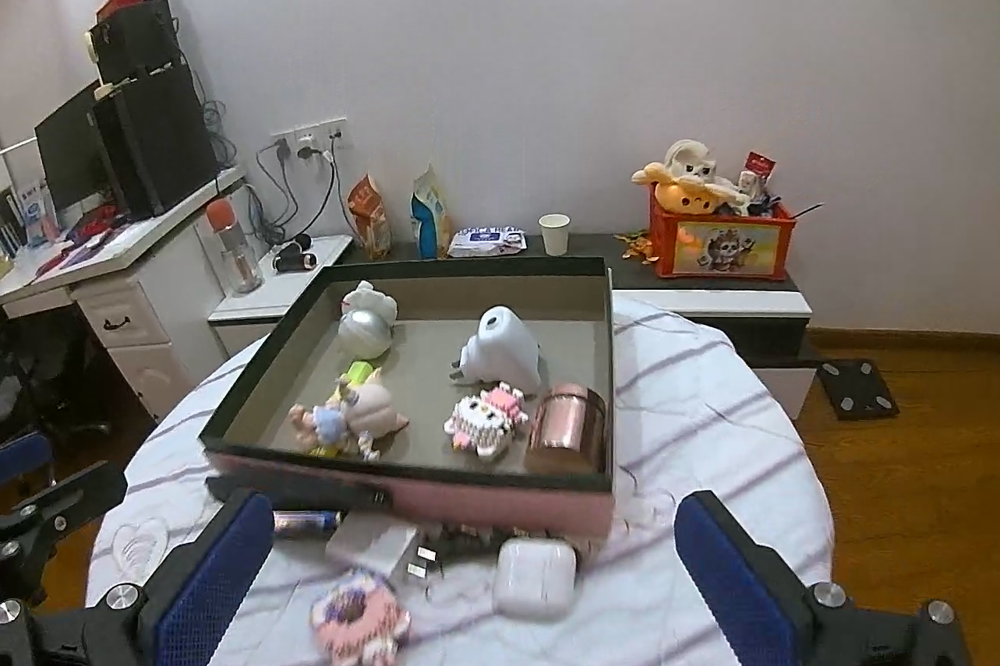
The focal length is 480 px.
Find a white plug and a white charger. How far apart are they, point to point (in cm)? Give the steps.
White plug: at (499, 347), depth ~ 33.7 cm
White charger: at (375, 546), depth ~ 26.4 cm
Offset across the image ~ 14.0 cm
Depth offset = 33.7 - 26.4 = 7.3 cm
Total distance = sqrt(offset across the image**2 + depth offset**2) = sqrt(14.0**2 + 7.3**2) = 15.8 cm
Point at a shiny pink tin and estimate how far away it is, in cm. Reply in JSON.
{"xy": [567, 428], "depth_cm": 27.7}
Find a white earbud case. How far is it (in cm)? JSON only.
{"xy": [532, 577], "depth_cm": 23.3}
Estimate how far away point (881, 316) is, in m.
1.172
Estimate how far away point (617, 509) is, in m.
0.276
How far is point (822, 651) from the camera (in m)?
0.049
